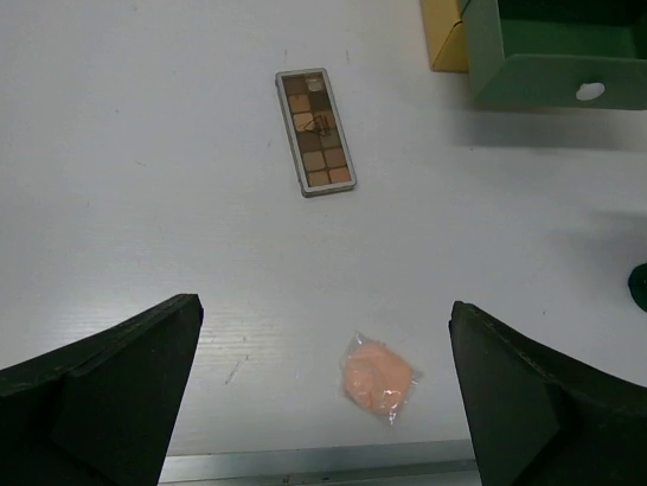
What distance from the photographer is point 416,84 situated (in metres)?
0.490

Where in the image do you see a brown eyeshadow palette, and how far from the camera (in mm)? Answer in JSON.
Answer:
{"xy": [313, 148], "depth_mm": 445}

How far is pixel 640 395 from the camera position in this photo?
2.80 inches

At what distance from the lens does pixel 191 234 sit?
0.411 m

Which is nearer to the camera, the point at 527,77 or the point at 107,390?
the point at 107,390

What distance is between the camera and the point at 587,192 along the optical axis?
0.480 meters

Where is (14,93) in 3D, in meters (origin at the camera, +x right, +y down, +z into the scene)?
(-0.276, -0.134, 0.428)

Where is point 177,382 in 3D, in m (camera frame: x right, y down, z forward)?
(-0.042, 0.040, 0.133)

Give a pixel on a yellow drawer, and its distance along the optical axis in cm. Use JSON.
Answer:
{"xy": [440, 21], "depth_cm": 46.4}

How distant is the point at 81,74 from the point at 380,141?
0.288 meters

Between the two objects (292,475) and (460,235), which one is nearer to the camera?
(292,475)

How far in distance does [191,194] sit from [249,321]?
4.94 inches

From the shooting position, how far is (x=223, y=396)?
376 mm

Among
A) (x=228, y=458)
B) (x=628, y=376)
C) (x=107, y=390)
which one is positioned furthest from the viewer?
(x=628, y=376)

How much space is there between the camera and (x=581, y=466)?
0.216 ft

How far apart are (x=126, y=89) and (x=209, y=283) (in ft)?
0.664

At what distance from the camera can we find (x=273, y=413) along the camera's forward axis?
378 millimetres

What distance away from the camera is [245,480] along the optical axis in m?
0.361

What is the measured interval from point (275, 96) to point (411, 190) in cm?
16.2
